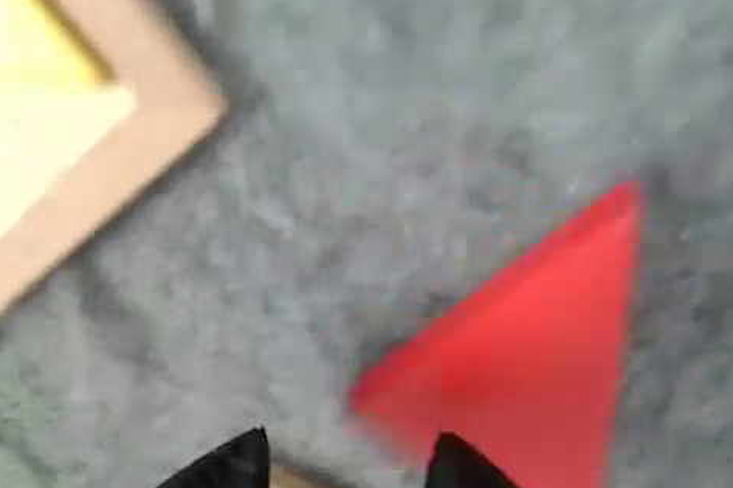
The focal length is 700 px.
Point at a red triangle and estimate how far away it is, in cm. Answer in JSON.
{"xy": [515, 372], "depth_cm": 13.7}
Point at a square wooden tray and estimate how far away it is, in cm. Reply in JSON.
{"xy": [112, 10], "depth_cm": 10.8}
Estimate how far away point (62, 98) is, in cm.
11.5
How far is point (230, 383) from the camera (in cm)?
14.5
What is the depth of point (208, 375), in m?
0.144
